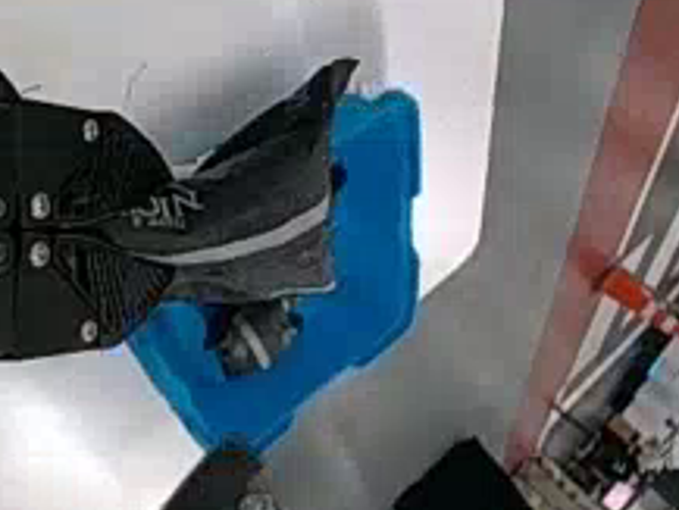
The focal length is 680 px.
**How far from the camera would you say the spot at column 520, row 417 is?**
5.786 meters

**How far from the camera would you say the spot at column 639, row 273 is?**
5.277 meters

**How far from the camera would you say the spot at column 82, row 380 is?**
0.515 meters

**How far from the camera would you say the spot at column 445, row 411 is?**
4.263 meters

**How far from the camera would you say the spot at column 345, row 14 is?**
0.463 meters

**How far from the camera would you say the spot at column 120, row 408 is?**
0.569 meters

